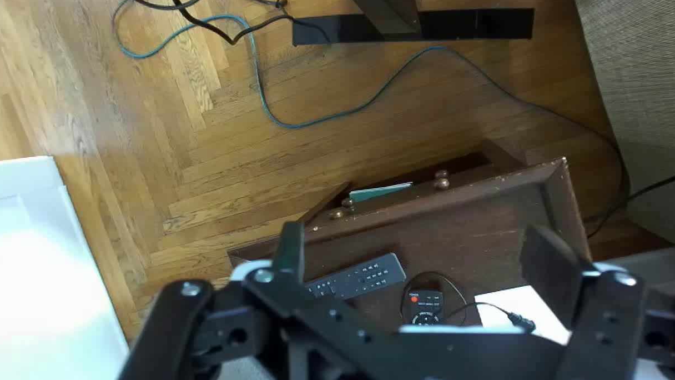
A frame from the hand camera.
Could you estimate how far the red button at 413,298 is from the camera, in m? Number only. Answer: 0.596
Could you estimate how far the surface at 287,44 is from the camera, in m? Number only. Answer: 1.270
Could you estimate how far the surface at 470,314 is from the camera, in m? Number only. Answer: 0.601
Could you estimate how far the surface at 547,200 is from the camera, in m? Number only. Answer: 0.544
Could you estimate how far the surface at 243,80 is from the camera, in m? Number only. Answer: 1.331
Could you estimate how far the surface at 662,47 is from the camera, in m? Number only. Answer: 0.757
